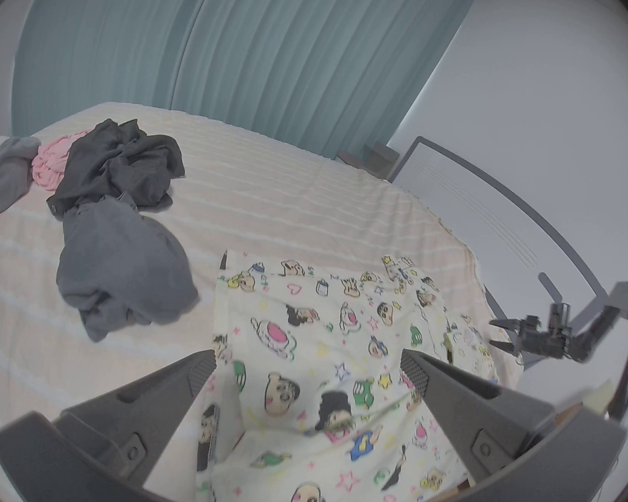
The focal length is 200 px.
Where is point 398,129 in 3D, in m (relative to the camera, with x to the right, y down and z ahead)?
(0.747, -1.072, 1.514)

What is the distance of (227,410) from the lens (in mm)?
147

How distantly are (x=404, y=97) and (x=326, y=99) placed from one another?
72.1 centimetres

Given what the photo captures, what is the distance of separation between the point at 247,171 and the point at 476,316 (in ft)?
2.85

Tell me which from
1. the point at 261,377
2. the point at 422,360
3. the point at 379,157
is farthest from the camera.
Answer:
the point at 379,157

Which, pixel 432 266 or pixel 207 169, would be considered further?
pixel 432 266

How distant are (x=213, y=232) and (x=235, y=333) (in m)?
0.19

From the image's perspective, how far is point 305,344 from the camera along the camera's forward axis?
0.24 meters

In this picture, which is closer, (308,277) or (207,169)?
(308,277)

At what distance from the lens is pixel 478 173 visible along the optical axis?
885 mm

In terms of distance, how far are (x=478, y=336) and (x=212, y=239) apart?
2.200 ft

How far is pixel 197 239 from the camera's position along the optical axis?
29.4 centimetres

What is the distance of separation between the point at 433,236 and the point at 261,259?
2.227 ft

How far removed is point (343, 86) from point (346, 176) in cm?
81.5

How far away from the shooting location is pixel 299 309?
0.905ft

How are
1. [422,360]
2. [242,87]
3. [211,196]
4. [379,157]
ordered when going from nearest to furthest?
[422,360], [211,196], [242,87], [379,157]

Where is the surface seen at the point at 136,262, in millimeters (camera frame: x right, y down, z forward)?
(-172, 10, 151)

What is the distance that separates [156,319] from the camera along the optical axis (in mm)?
167

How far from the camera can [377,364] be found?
0.26 meters

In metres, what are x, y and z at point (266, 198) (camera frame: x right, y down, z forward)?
(-0.121, -0.136, 0.493)

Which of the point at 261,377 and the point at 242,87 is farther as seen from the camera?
the point at 242,87

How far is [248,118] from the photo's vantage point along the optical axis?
1.18 meters

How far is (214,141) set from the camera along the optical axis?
659 mm
